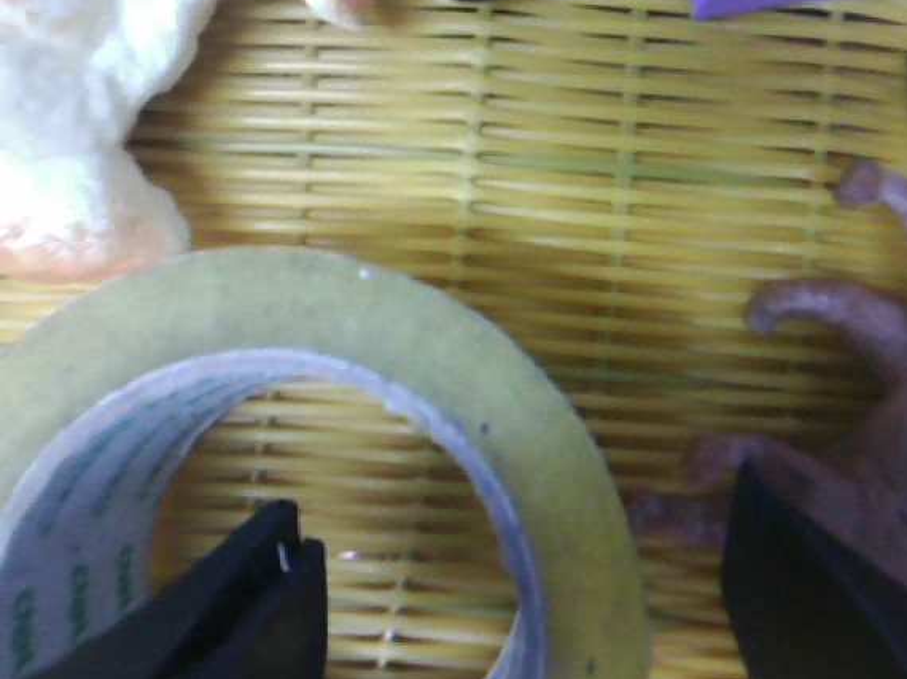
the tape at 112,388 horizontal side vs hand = left
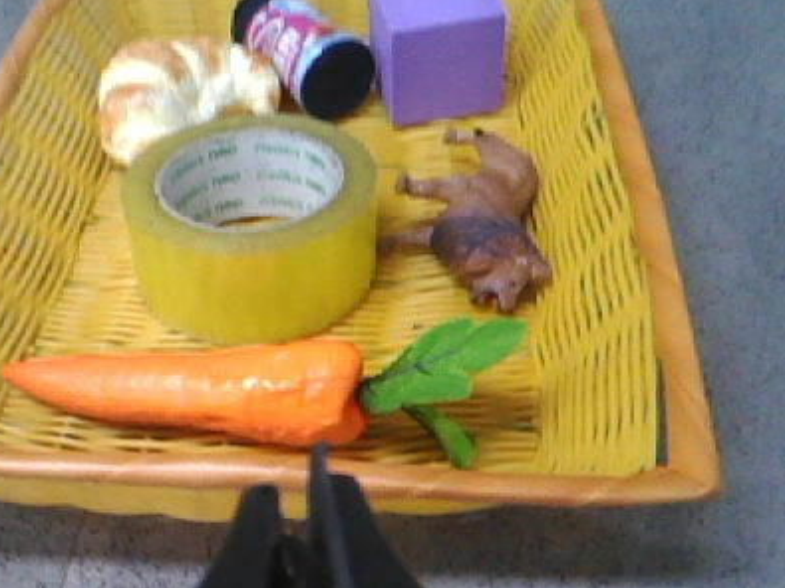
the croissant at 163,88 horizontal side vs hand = left
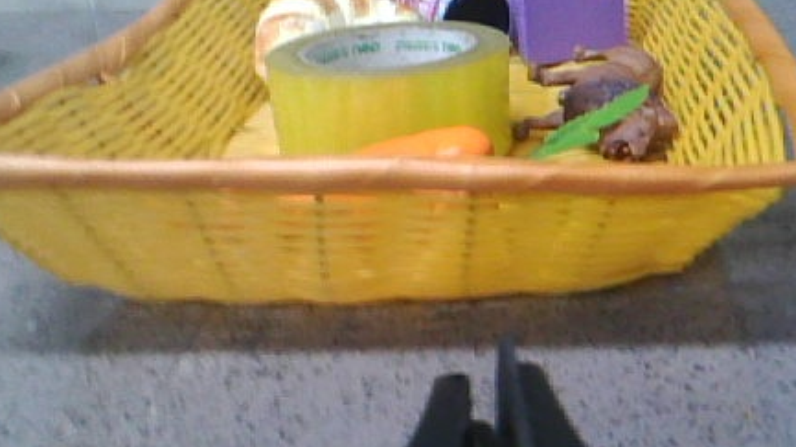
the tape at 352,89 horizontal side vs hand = left
